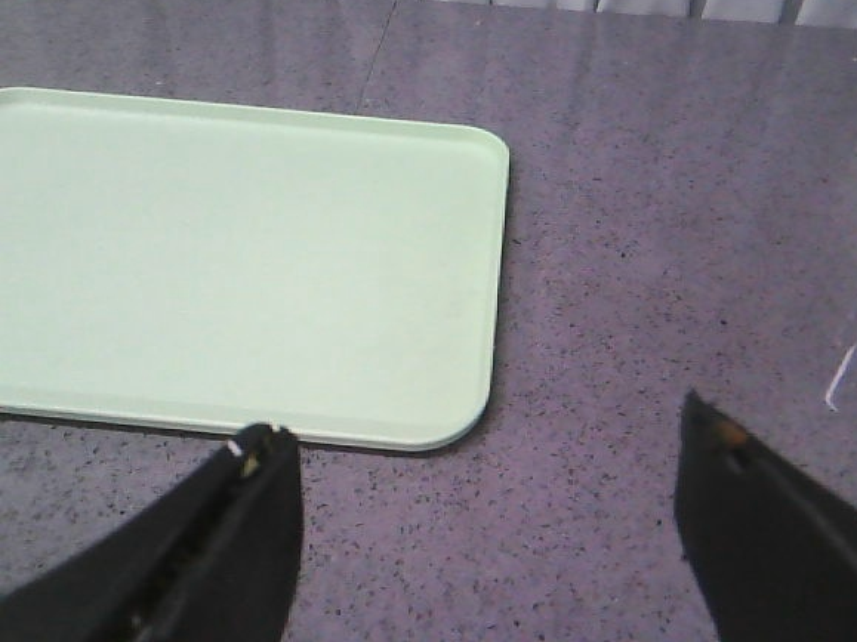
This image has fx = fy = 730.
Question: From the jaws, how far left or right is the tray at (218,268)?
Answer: left by 5.6 inches

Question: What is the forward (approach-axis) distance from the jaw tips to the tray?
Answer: approx. 10.9 inches

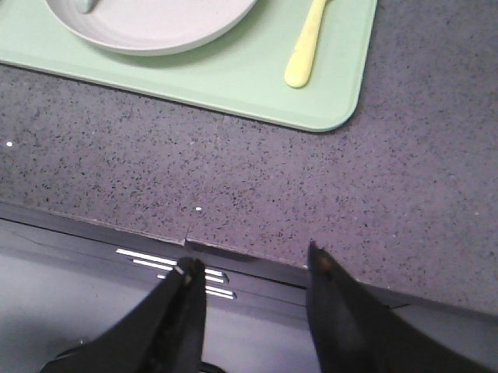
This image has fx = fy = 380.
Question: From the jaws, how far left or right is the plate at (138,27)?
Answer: left by 4.4 inches

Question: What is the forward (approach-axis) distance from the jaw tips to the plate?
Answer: approx. 12.2 inches

